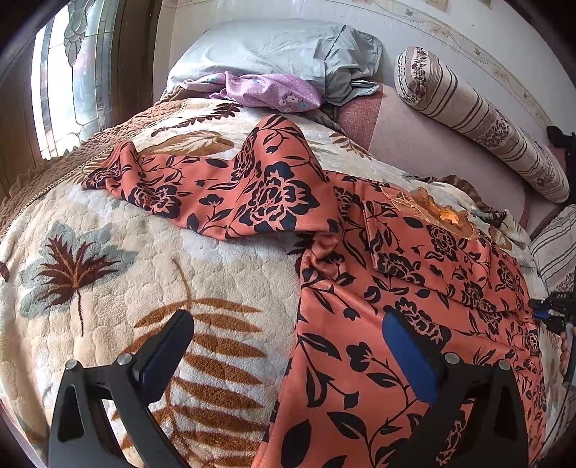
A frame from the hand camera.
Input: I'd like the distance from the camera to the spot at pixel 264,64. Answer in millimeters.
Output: 427 millimeters.
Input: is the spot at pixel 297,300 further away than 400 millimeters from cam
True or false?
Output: False.
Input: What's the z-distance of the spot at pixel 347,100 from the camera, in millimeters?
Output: 464 millimeters.
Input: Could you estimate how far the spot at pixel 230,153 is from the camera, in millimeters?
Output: 317 millimeters.
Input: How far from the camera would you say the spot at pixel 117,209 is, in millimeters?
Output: 195 millimeters.
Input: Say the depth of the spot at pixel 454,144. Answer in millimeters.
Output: 420 millimeters.
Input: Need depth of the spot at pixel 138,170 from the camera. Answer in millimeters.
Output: 234 millimeters.
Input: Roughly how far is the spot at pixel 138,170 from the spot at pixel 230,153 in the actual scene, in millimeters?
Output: 146 millimeters.
